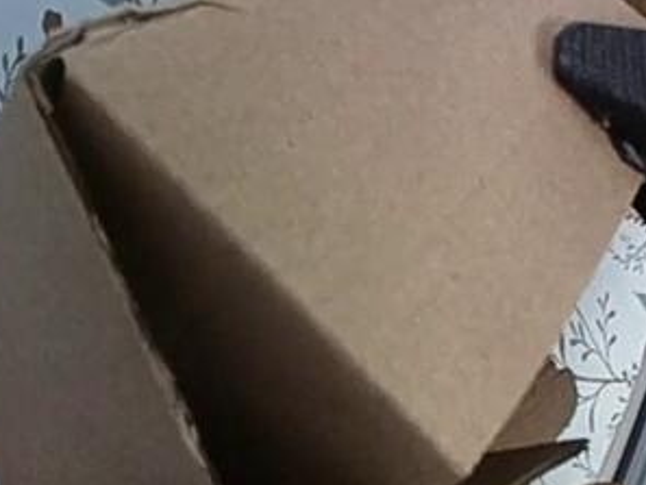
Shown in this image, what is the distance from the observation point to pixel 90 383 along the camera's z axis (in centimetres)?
9.2

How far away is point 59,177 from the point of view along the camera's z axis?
82 mm

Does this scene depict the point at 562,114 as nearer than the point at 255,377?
No

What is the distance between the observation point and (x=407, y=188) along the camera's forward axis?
0.087m

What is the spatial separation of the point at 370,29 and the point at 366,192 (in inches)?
1.11

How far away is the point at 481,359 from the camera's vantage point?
0.079m

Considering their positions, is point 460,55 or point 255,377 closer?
point 255,377

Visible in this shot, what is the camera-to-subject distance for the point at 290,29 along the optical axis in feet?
0.309

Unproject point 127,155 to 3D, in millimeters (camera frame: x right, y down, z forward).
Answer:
(-21, -10, 79)

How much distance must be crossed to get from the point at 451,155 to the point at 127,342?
4.6 centimetres

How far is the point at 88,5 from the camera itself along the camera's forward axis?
0.195 m

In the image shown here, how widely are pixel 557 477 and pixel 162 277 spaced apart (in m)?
0.224

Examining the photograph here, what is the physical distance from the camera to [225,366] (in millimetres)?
86

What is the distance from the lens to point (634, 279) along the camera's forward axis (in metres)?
0.335

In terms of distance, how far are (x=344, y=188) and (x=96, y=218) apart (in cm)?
2.8

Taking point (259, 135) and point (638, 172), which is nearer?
point (259, 135)

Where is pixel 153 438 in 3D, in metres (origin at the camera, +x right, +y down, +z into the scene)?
(-0.019, 0.023, 0.084)

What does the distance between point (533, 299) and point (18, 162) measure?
0.216ft

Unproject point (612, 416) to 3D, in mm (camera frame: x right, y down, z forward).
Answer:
(124, 73, 295)

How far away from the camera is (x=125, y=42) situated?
82 mm

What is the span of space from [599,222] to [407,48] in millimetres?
35
